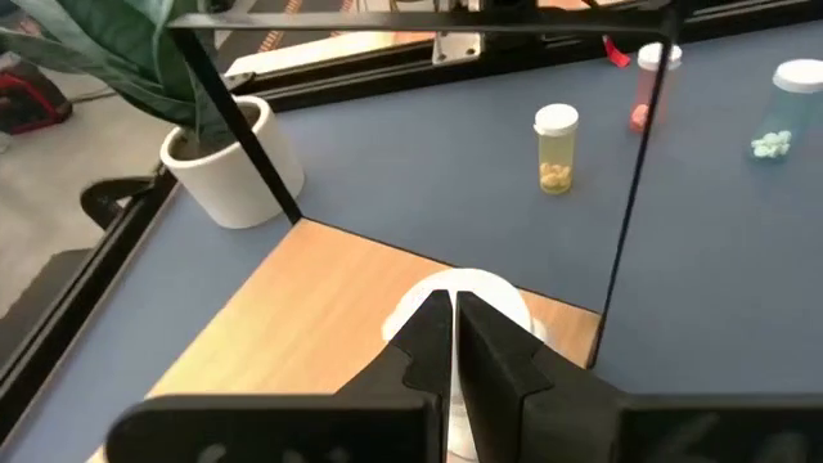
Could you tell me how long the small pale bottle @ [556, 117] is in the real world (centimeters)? Maybe 6.5 cm.
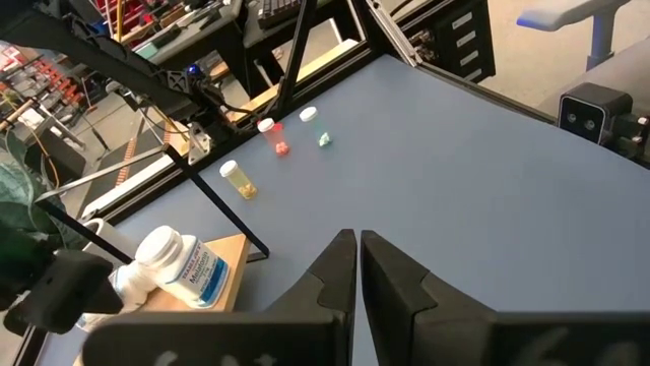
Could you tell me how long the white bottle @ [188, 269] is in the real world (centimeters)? Maybe 8.9 cm.
